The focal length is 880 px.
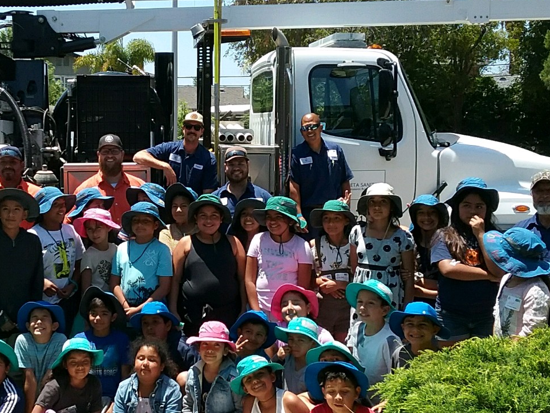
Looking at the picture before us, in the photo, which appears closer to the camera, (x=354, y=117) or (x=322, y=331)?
(x=322, y=331)

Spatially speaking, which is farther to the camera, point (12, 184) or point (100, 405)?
point (12, 184)

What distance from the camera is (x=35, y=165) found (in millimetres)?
8883

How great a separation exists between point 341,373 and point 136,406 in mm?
1417

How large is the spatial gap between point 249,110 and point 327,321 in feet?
16.0

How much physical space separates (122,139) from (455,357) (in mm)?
5389

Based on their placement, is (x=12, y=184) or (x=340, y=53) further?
(x=340, y=53)

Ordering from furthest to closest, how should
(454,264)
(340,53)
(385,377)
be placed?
(340,53) > (454,264) > (385,377)

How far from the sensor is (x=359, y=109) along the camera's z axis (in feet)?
28.5

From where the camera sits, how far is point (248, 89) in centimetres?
1156

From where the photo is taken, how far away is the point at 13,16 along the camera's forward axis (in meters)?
9.23

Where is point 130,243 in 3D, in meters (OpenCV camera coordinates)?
(-1.06, 0.27, 6.41)

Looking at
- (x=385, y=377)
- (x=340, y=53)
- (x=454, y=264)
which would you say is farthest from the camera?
(x=340, y=53)

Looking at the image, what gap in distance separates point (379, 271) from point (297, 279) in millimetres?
566

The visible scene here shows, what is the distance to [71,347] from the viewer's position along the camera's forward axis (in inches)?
209

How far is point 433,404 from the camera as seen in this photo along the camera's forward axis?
3.98m

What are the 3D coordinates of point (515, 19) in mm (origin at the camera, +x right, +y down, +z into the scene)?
(2485, -1941, 9320)

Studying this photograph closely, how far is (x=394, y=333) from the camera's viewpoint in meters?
5.52

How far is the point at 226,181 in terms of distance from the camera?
742cm

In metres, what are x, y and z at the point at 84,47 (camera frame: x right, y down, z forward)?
(-2.11, -1.76, 9.58)

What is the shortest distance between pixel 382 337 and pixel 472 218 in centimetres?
113

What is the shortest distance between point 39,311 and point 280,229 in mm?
1746

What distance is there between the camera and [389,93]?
8.61 meters
